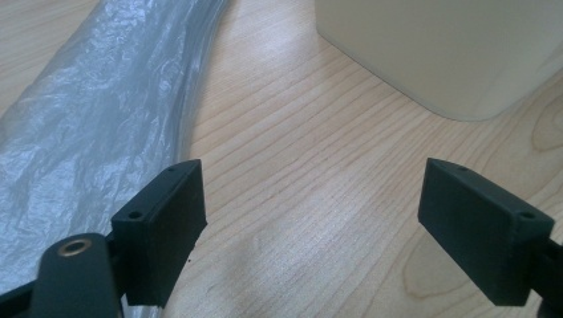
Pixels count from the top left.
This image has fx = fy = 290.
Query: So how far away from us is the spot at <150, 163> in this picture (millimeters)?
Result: roughly 141 mm
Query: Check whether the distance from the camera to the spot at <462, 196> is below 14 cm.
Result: yes
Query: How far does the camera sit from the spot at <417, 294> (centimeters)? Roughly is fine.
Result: roughly 11 cm
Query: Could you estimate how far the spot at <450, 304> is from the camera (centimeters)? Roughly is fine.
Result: roughly 11 cm
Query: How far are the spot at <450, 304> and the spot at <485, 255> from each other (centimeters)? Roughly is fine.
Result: roughly 5 cm
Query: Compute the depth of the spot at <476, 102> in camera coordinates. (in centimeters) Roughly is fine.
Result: roughly 14 cm
